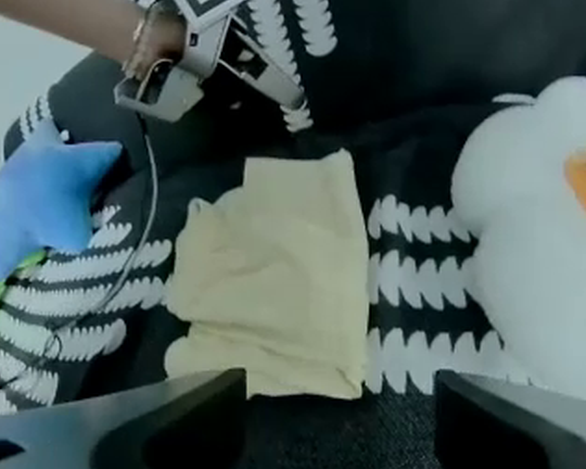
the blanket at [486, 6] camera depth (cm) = 26.1
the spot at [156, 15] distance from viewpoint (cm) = 19.0
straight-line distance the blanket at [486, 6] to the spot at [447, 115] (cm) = 16.8
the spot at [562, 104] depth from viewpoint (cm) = 19.4
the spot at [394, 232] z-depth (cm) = 25.5
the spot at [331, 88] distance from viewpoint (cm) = 39.1
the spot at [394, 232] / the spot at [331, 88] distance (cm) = 26.0
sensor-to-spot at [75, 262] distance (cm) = 47.2
